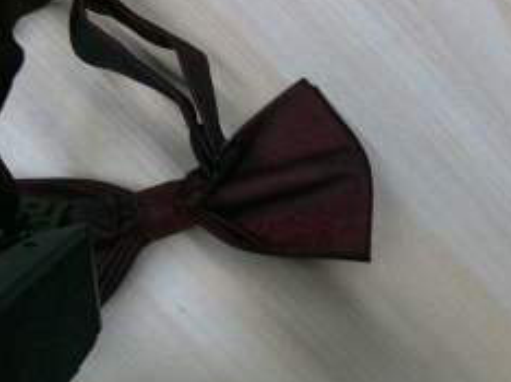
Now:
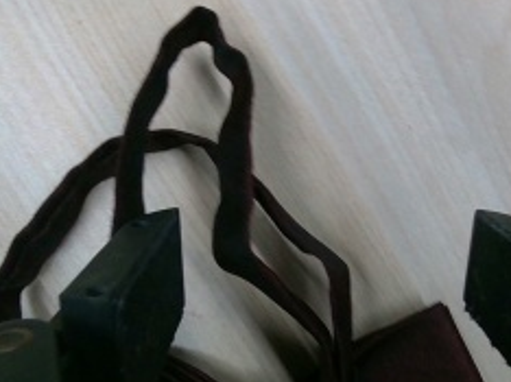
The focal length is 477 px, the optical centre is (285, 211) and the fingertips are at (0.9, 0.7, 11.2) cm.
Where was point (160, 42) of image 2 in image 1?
out of view
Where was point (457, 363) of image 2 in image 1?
[326, 123]
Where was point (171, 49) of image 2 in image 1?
out of view
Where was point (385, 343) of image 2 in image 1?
[260, 126]
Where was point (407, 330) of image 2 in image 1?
[277, 110]
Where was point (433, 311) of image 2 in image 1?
[298, 87]
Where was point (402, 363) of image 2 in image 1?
[277, 135]
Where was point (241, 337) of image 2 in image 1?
[142, 153]
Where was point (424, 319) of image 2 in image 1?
[292, 96]
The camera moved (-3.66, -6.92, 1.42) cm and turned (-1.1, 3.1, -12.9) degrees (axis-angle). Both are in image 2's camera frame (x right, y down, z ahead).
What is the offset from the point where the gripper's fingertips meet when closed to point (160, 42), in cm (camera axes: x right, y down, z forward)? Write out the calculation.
Match in image 1: out of view, so can't triangulate
Depth ≈ 13.3 cm
Right of the camera = (x − centre x) × depth / focal length = (160 − 285) × 13.3 / 477 = -3.5 cm
Down from the camera = (y − centre y) × depth / focal length = (42 − 211) × 13.3 / 477 = -4.7 cm
From the fingertips = (right, down, depth) − fingertips = (-3.5, -4.7, 13.3) − (0.9, 0.7, 11.2) = (-4.4, -5.4, 2.1) cm
Is that point where the fingertips would close? no
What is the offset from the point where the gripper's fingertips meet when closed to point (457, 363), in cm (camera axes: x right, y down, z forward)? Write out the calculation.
Match in image 1: (326, 123)
Lens distortion: small
Corrected for the turn = (326, 123) rotated by (1.1, -3.1, 12.9) degrees = (320, 122)
Disparity in y = 122 − 363 = -241 px
Pixels from centre = 122 − 211 = -89 px
Depth = (focal length × move down − pixels from centre × move ahead) / disparity = (477 × (-6.92) − (-89) × 1.42) / (-241) = (-3300.84 − (-126.38)) / (-241) = -3174.46 / (-241) = 13.2 cm
Right of the camera = (x − centre x) × depth / focal length = (457 − 285) × 13.2 / 477 = 4.8 cm
Down from the camera = (y − centre y) × depth / focal length = (363 − 211) × 13.2 / 477 = 4.2 cm
From the fingertips = (right, down, depth) − fingertips = (4.8, 4.2, 13.2) − (0.9, 0.7, 11.2) = (3.9, 3.5, 2.0) cm
Is that point where the fingertips would close? no
